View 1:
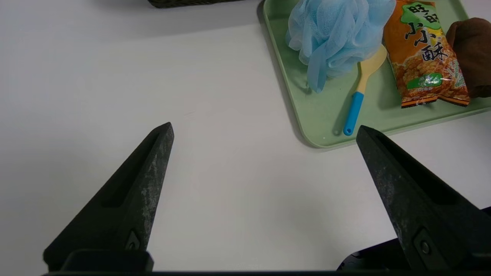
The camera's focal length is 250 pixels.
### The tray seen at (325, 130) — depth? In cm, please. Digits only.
35.9

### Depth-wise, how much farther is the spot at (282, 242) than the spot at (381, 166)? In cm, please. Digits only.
21.5

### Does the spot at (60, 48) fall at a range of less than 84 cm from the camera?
Yes.

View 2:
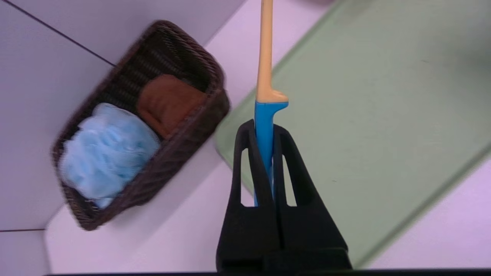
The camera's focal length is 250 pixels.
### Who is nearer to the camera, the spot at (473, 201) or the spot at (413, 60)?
spot at (473, 201)

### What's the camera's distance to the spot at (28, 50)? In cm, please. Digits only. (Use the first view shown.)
33.5

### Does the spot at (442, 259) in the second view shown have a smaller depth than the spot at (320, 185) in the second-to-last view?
Yes.

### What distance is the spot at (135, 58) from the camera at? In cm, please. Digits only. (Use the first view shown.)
35.2

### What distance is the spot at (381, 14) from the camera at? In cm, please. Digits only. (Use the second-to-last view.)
29.9

